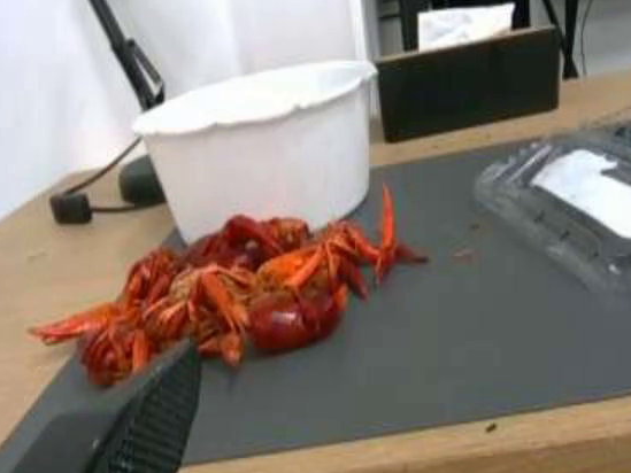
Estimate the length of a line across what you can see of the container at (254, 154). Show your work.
Real size: about 18.7 cm
Endpoints: (156, 169), (367, 137)
Size in the image = sqrt((367 - 156)^2 + (169 - 137)^2) = 213 px
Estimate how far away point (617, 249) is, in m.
0.350
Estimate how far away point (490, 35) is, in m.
0.712
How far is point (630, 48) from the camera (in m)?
2.812
